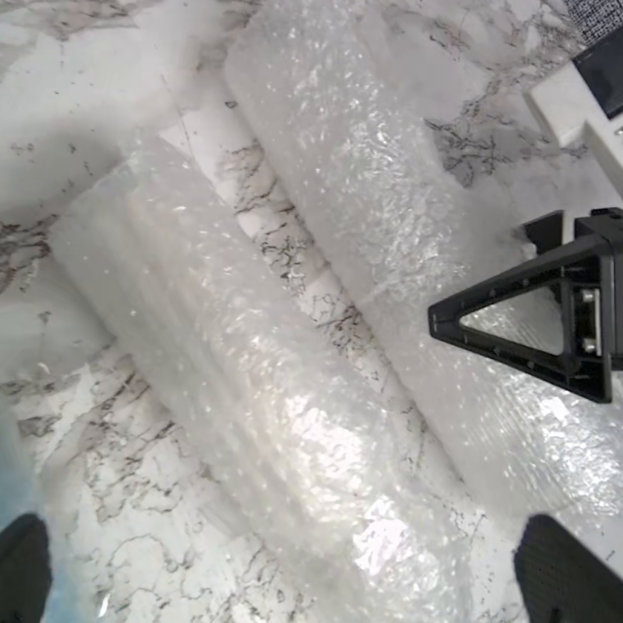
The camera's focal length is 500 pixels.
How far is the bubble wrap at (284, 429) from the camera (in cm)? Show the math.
Actual size ~ 7.2 cm
Endpoints: (218, 479), (357, 375)
Apparent size = sqrt((357 - 218)**2 + (479 - 375)**2) = 174 px
Distance from the camera = focal length * actual size / apparent size = 500 * 7.2 / 174 = 20.7 cm
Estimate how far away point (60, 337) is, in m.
0.226
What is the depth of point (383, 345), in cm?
29.6
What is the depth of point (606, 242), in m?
0.191
